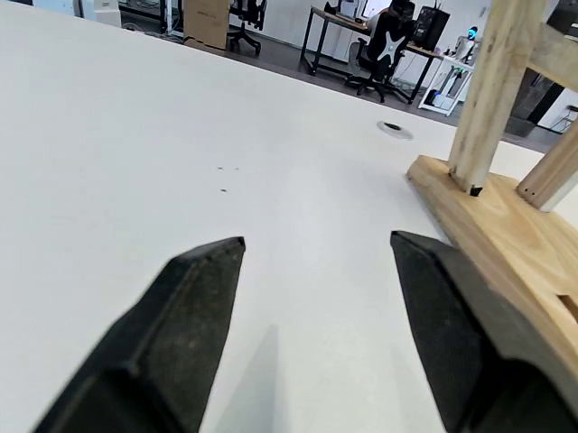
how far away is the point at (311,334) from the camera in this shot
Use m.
Close to 0.136 metres.

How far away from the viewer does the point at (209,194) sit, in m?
Around 0.193 metres.

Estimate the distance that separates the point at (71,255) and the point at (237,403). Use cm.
It's about 10.6 centimetres.

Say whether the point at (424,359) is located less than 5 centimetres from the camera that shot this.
no

